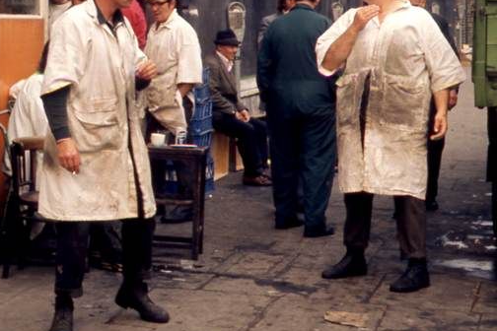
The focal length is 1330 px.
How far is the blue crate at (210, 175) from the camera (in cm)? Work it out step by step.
Endpoints: (209, 150), (209, 195)
True size ≈ 39.0 cm
Apparent size = 195 - 150 = 45 px
Distance = focal length · true size / apparent size = 1330 · 39.0 / 45 = 1152.7 cm
